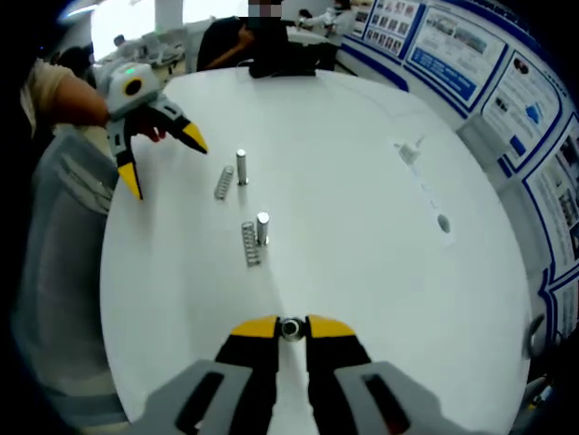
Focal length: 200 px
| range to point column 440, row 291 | 232 millimeters |
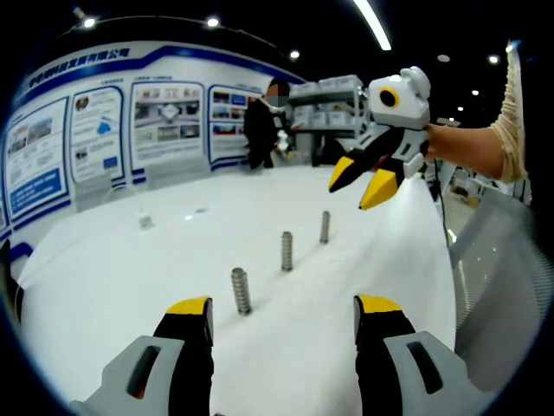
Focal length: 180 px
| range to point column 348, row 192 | 689 millimeters |
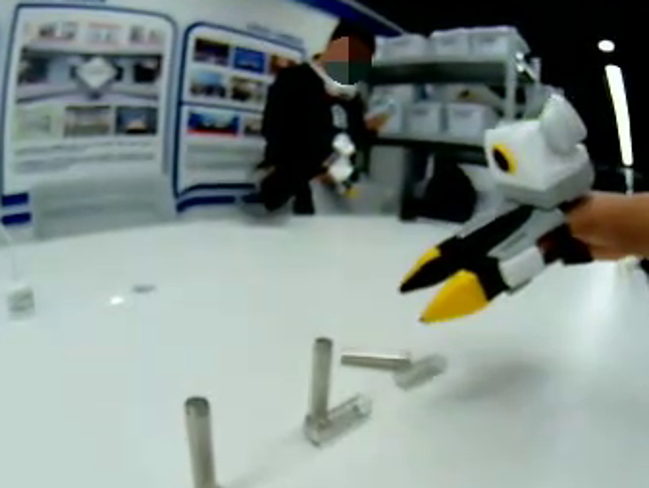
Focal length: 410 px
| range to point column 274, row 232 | 1030 millimeters |
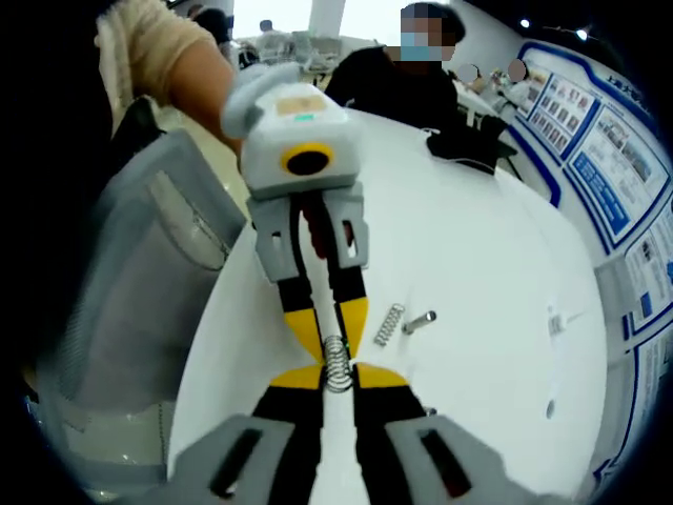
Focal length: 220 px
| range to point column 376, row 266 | 284 millimeters |
